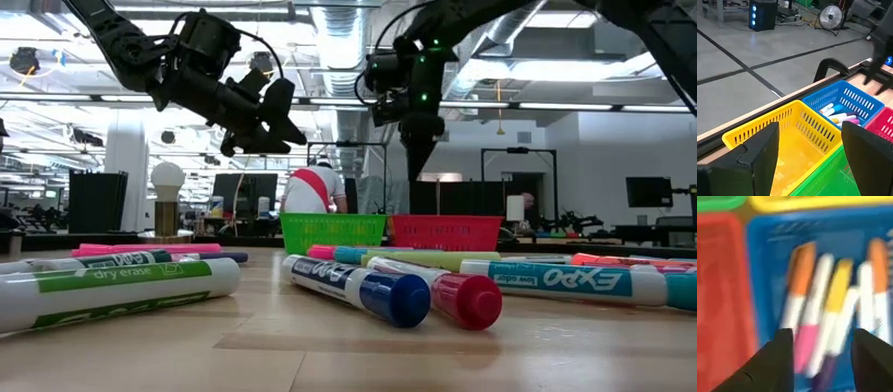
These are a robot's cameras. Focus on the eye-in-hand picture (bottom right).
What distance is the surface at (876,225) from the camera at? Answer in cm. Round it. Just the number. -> 22
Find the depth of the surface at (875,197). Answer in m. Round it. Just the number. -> 0.17
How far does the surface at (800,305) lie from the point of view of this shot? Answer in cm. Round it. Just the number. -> 22
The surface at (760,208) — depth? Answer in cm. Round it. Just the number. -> 16
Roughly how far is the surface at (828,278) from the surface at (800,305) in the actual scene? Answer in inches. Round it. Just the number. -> 1
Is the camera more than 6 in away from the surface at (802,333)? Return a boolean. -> true
